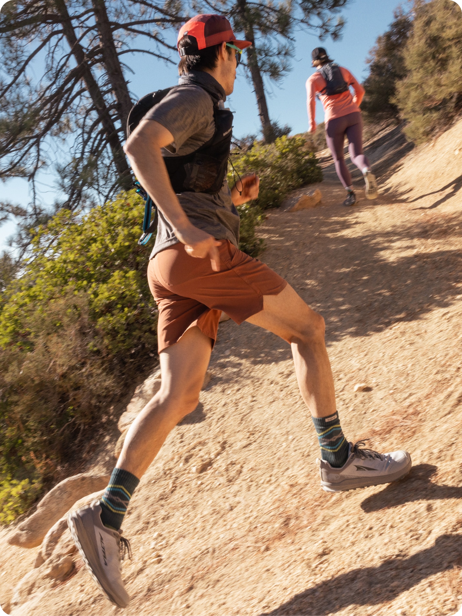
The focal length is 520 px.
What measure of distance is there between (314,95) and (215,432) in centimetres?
457

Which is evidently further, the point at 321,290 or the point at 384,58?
the point at 384,58

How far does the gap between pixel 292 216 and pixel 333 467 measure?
5.12 metres

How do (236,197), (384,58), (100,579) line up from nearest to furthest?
(100,579)
(236,197)
(384,58)

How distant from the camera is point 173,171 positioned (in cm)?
192

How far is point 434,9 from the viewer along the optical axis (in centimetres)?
854

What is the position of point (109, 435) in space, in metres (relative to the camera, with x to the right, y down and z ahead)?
(-0.98, 1.03, 4.18)

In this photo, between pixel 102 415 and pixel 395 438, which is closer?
pixel 395 438

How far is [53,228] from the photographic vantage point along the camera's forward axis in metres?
5.40

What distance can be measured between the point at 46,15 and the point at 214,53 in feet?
23.1

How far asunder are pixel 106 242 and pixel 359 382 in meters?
2.83

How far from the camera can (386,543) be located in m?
1.86

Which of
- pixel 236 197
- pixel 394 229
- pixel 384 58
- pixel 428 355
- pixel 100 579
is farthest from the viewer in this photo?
pixel 384 58

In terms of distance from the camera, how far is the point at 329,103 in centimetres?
631

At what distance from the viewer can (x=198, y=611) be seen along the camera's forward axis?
6.49 feet

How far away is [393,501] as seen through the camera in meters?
2.10

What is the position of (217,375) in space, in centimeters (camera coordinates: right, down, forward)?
(-11, 55, 424)

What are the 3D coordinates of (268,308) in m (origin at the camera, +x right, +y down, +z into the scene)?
(0.15, 0.00, 2.00)

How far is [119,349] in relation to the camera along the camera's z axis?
4461 mm

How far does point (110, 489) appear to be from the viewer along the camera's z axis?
72.6 inches

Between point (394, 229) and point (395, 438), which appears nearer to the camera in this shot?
point (395, 438)

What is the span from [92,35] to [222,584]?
8.64 m

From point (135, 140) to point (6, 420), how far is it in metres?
3.28
